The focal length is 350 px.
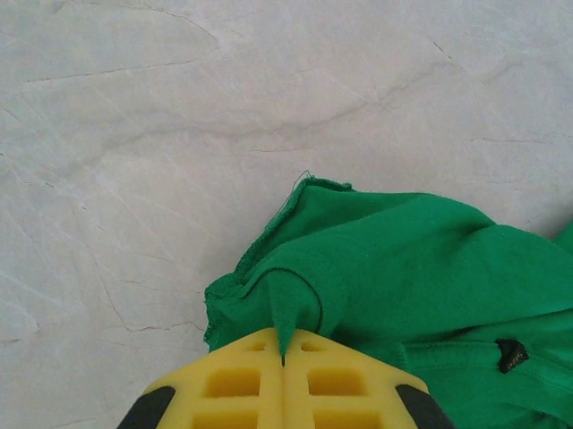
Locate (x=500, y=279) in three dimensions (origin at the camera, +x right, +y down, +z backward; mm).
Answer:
(102, 29, -161)

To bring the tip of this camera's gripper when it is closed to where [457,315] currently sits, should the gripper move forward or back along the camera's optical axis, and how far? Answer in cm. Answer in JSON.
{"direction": "forward", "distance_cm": 5.7}

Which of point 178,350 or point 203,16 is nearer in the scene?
point 178,350

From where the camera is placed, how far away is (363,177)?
0.23m

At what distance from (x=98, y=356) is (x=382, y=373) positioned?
0.601ft

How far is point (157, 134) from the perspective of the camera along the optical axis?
0.22 meters

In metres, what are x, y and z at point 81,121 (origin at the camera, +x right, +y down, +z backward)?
(-0.121, -0.057, -0.211)

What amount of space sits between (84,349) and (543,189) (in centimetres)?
32.1

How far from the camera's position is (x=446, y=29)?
0.26 meters

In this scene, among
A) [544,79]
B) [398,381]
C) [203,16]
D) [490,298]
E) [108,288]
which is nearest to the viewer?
[398,381]

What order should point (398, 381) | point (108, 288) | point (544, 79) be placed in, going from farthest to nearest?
point (544, 79)
point (108, 288)
point (398, 381)

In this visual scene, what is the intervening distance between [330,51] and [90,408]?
26.5 centimetres

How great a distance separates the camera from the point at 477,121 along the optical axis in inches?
9.96

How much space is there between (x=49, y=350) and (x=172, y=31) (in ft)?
0.68

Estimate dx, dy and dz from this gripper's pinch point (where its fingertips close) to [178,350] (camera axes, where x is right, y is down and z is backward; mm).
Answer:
(-60, 43, -109)

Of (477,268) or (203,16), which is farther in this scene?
(203,16)

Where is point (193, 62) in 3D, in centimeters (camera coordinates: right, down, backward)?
(-5.7, -10.0, -22.7)

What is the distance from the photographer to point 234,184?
220mm

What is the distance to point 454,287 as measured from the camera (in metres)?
0.15

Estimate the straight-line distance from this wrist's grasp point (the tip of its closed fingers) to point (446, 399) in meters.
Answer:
0.11

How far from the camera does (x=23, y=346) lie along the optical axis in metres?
0.19

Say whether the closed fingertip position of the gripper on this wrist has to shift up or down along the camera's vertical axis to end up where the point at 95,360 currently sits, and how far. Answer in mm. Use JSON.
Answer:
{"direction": "down", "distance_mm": 46}

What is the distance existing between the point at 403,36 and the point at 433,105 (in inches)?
2.19

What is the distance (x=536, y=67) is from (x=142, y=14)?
290 mm

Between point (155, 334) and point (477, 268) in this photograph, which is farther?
point (155, 334)

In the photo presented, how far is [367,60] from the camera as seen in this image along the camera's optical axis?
246 millimetres

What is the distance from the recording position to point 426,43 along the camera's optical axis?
25.5 cm
